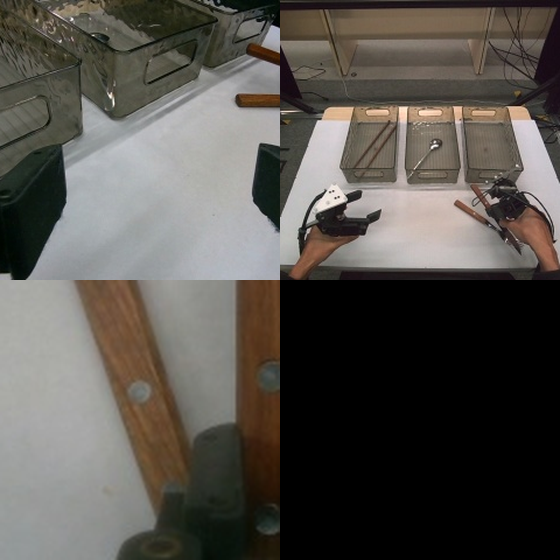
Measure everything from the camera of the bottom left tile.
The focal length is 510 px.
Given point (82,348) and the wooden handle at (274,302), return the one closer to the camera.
the wooden handle at (274,302)

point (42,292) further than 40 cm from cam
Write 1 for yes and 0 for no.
0

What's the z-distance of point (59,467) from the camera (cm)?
approximately 14.9 cm

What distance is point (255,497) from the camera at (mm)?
approximately 83 mm

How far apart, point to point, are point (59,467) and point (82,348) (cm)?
approximately 3.5 cm

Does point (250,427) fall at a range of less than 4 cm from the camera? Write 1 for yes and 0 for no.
0

